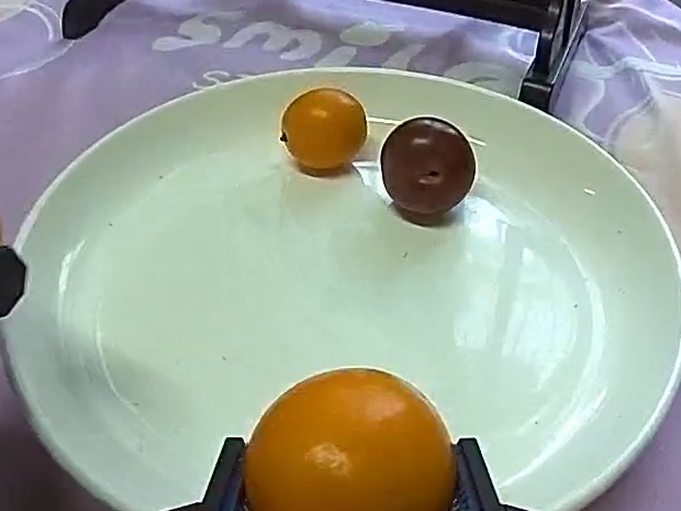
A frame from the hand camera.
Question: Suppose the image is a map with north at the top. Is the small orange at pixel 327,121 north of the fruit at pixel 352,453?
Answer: Yes

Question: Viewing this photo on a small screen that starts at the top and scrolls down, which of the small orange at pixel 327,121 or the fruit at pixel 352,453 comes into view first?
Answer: The small orange

